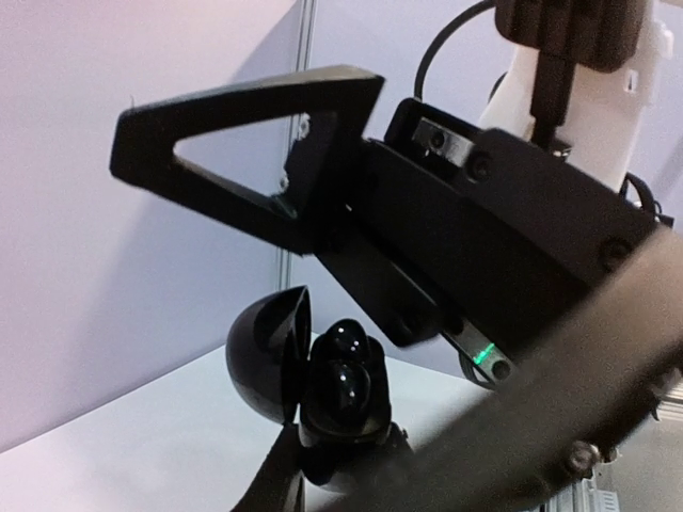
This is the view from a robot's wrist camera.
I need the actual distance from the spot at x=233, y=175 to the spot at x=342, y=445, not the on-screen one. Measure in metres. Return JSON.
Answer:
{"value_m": 0.765}
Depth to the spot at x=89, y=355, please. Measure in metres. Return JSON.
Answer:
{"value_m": 0.501}
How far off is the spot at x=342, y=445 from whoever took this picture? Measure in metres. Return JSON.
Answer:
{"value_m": 0.065}
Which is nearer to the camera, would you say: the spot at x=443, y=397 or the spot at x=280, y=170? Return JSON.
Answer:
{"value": "spot at x=443, y=397"}
